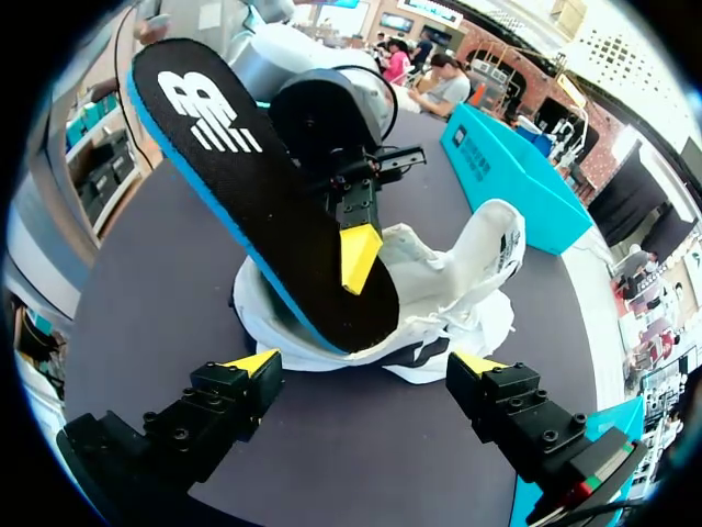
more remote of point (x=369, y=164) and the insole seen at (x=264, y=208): Point (x=369, y=164).
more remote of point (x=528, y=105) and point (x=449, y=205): Point (x=528, y=105).
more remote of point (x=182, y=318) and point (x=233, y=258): Point (x=233, y=258).
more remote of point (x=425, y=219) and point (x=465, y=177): Point (x=465, y=177).
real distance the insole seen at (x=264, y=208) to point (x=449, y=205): 38.0 cm.
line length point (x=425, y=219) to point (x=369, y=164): 22.4 cm.
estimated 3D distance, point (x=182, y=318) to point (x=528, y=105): 678.2 cm.
